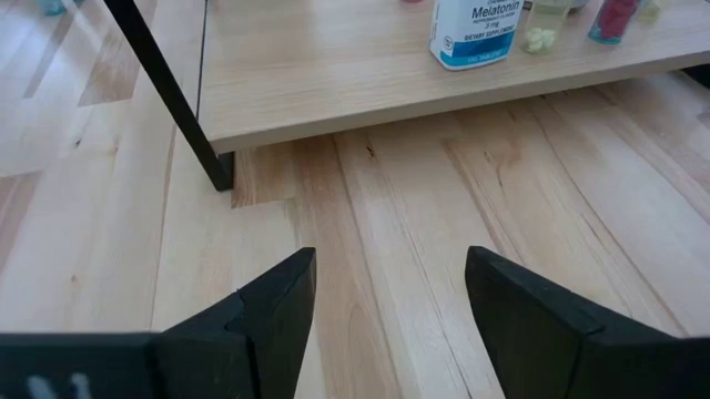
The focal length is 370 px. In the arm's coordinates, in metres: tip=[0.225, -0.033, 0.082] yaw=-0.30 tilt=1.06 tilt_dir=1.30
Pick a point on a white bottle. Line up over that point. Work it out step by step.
White bottle: pixel (474, 23)
Spot straight below the gripper: (395, 359)
Error right in the picture ≈ 0.055 m
Error up in the picture ≈ 0.166 m
Picture right, in the arm's axes = (cos(yaw), sin(yaw)) = (cos(-0.30), sin(-0.30)) = (0.955, -0.296)
Picture up, in the arm's axes = (-sin(yaw), cos(yaw)) = (0.296, 0.955)
Move = error right × picture right + error up × picture up = 0.055 × (0.955, -0.296) + 0.166 × (0.296, 0.955) = (0.102, 0.142) m
Target = tip + move = (0.225, -0.033) + (0.102, 0.142) = (0.327, 0.109) m
Distance to move = √(0.102² + 0.142²) = 0.175 m
Already lined up (within 0.02 m)? 0.175 ≥ 0.02, so no
